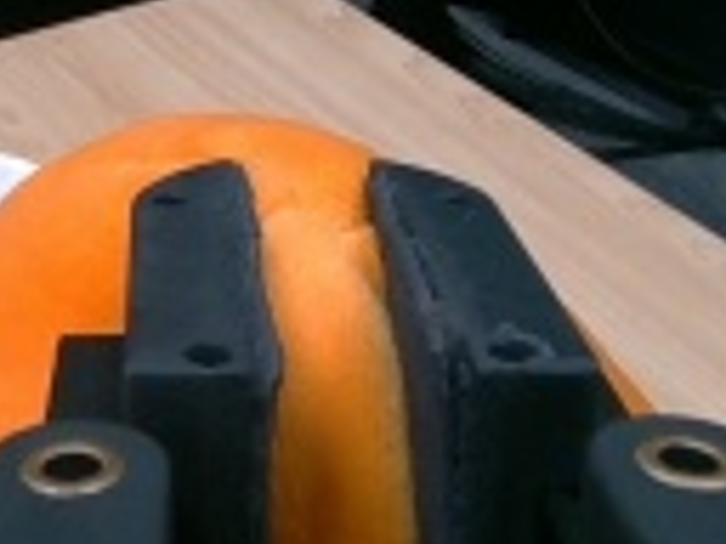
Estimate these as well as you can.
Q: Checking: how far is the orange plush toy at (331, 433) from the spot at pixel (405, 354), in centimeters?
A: 0.8
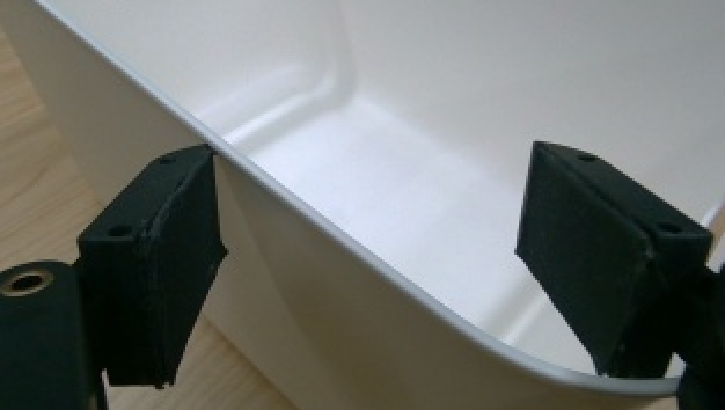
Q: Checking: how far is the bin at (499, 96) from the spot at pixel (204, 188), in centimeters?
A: 22.7
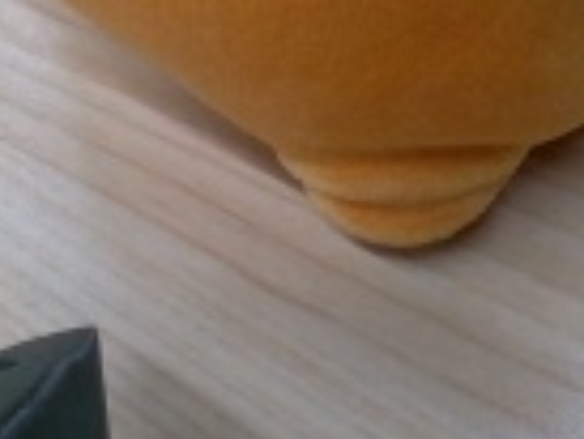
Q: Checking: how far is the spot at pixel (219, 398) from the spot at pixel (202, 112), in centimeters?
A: 4.4
